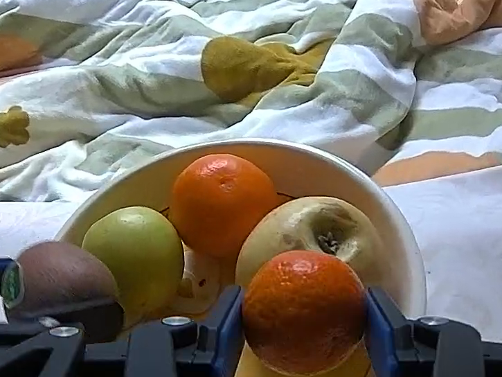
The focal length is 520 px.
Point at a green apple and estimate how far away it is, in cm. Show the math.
Location: (138, 242)
Endpoints: (113, 212), (167, 303)
Apparent span = √((167 - 113)² + (303 - 212)²) = 106 px
Real span ≈ 5.2 cm
Distance from the camera = focal length · real span / apparent span = 520 · 5.2 / 106 = 25.5 cm
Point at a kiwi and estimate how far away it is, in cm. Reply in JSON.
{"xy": [52, 274], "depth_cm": 18.8}
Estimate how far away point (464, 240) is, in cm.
27.6
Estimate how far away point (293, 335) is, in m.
0.121
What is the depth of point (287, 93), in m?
0.580
